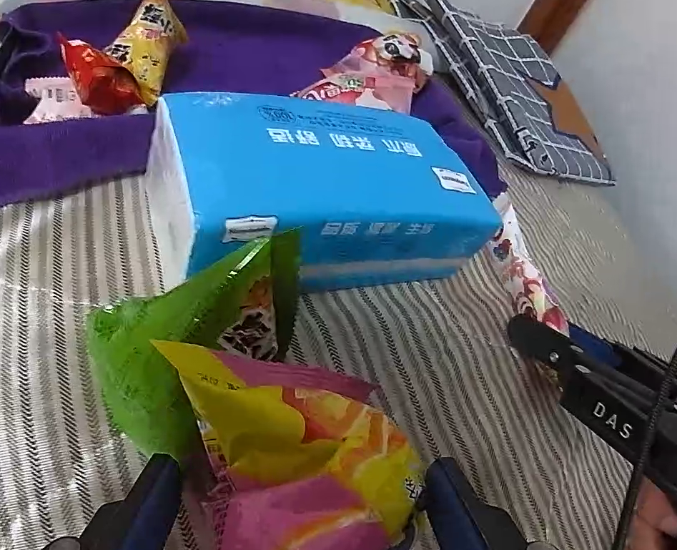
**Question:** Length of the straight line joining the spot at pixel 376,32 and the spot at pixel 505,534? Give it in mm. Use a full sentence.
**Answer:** The segment joining the spot at pixel 376,32 and the spot at pixel 505,534 has a length of 449 mm.

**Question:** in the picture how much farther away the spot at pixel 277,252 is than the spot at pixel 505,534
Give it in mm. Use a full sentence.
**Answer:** Measured from the camera, the spot at pixel 277,252 sits behind the spot at pixel 505,534 by 57 mm.

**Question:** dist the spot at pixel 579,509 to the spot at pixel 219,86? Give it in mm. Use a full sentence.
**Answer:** The spot at pixel 219,86 lies at a distance from the spot at pixel 579,509 of about 356 mm.

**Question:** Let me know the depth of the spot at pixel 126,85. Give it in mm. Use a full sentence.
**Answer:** The distance from the camera to the spot at pixel 126,85 is 205 mm.

